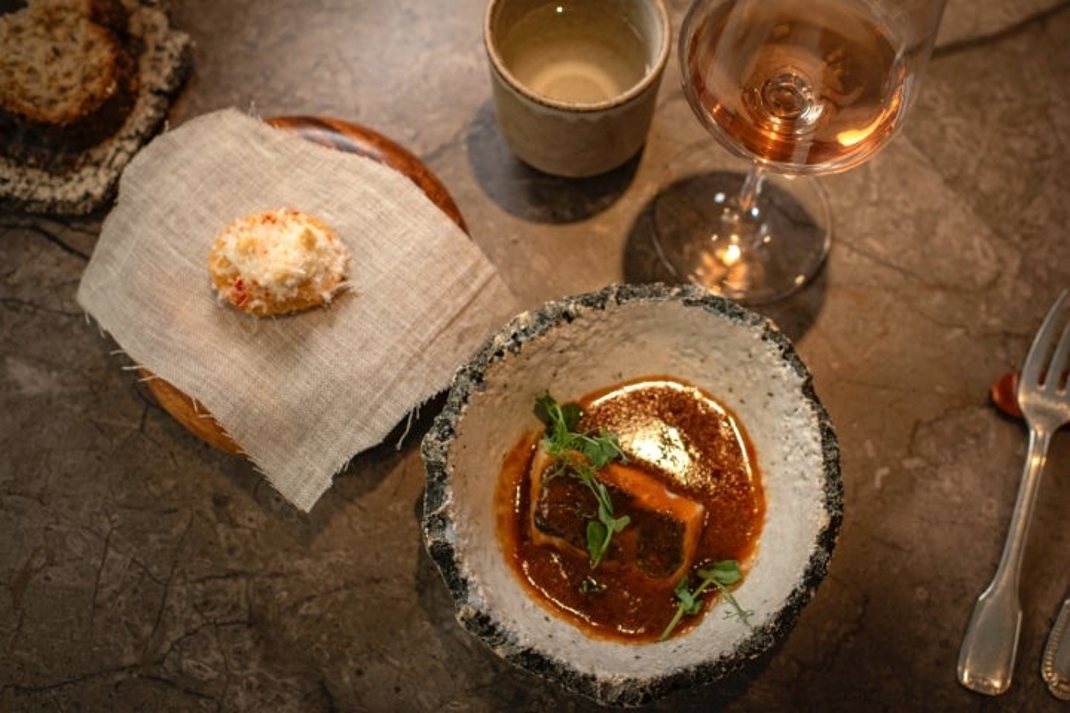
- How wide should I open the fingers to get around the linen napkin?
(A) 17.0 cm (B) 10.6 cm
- A
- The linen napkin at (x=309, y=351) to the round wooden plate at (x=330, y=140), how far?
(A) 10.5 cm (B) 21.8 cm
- A
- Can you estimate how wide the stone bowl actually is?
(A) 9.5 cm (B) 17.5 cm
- B
